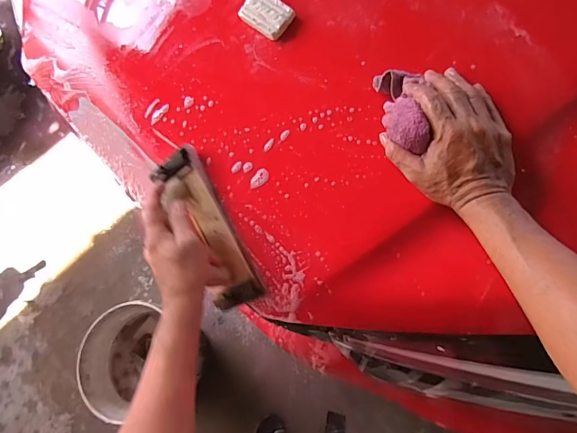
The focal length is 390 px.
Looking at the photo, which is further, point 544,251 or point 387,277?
point 387,277

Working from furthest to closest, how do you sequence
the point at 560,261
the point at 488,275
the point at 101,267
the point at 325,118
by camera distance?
1. the point at 101,267
2. the point at 325,118
3. the point at 488,275
4. the point at 560,261

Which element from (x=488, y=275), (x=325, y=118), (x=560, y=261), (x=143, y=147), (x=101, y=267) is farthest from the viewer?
(x=101, y=267)

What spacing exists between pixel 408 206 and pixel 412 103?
120mm

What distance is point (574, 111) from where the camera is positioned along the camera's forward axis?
45.6 centimetres

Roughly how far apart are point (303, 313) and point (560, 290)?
0.942ft

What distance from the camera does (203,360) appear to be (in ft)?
4.52

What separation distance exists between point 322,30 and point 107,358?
107.2 cm

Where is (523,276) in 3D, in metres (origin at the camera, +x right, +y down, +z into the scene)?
(0.208, 0.051, 0.364)

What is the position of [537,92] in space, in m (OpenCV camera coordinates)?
(0.287, -0.145, 0.458)

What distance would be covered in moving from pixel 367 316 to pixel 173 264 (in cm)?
24.6

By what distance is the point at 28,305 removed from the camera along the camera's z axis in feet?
4.90

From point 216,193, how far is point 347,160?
0.18 m

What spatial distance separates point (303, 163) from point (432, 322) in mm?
245

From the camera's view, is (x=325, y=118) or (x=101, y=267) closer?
(x=325, y=118)

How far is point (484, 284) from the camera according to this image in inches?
17.95

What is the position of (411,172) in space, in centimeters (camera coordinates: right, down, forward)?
(13.7, -5.1, 44.7)

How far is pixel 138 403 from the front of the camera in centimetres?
39.9

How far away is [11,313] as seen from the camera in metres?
1.49

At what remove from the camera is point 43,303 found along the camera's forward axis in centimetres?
149.5

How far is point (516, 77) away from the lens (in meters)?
0.47

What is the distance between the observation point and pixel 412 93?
0.45 meters

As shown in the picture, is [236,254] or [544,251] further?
[236,254]
